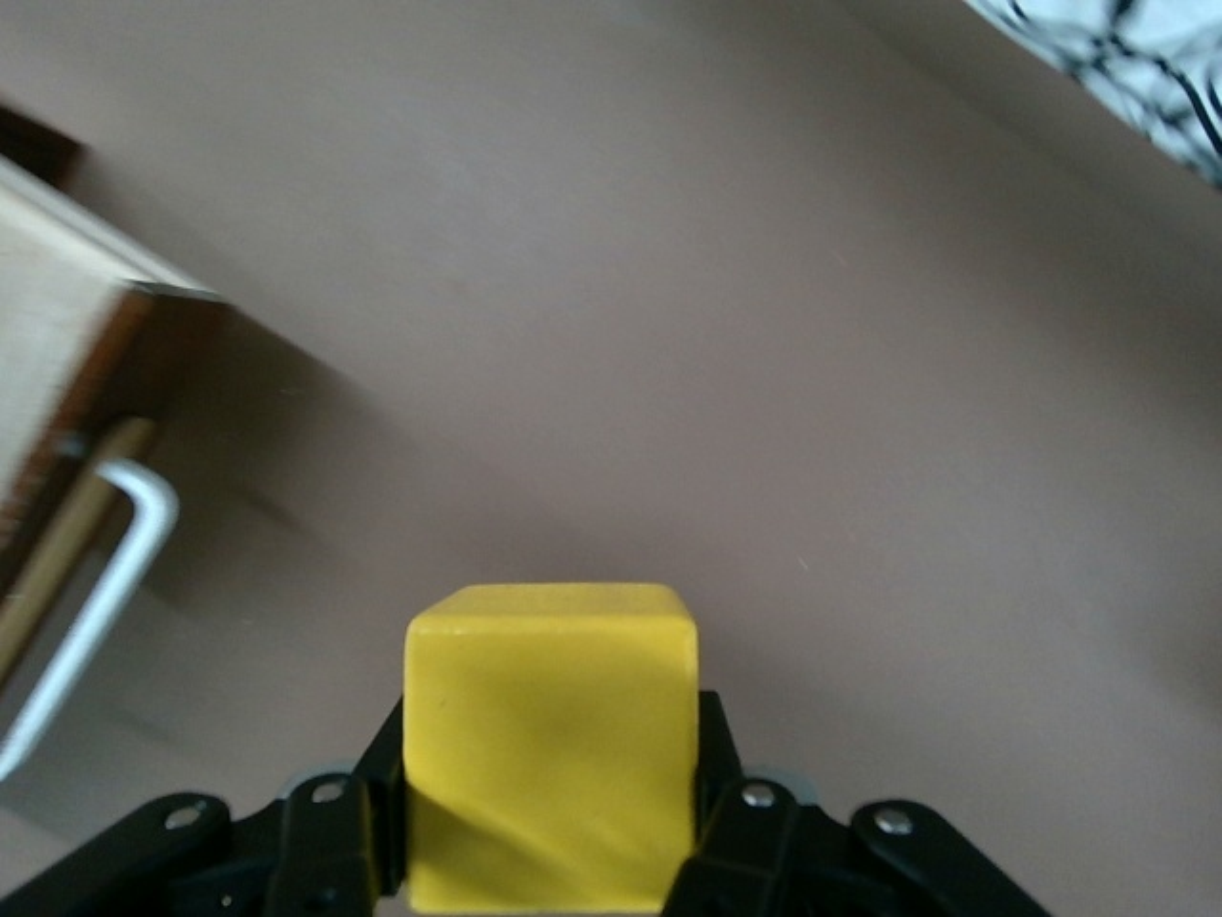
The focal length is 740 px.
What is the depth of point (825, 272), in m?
0.448
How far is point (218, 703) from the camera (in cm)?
47.3
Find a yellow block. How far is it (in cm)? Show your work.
Pixel: (548, 696)
Edge pixels: (405, 748), (695, 748)
Size in pixels = 695 - 405 = 290 px
Real size ~ 4.7 cm
Depth = focal length * real size / size in pixels = 740 * 4.7 / 290 = 12.0 cm
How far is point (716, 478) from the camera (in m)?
0.460
